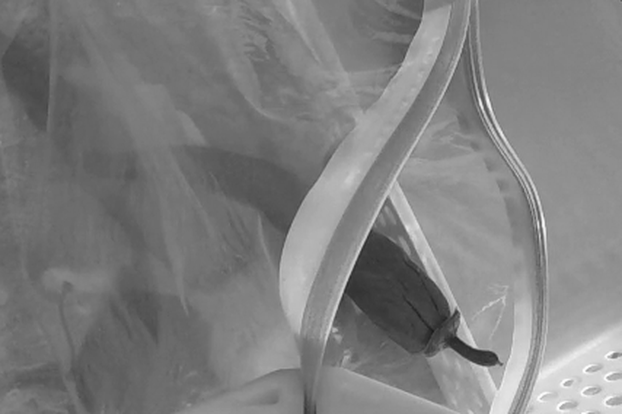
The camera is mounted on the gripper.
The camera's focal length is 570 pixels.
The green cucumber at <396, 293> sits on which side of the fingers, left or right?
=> The green cucumber at <396, 293>? right.
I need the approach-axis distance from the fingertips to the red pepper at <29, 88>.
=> Estimated 204 millimetres.
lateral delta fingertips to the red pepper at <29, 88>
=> It comes to 137 millimetres left.
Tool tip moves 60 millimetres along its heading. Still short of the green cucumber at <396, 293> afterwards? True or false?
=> true
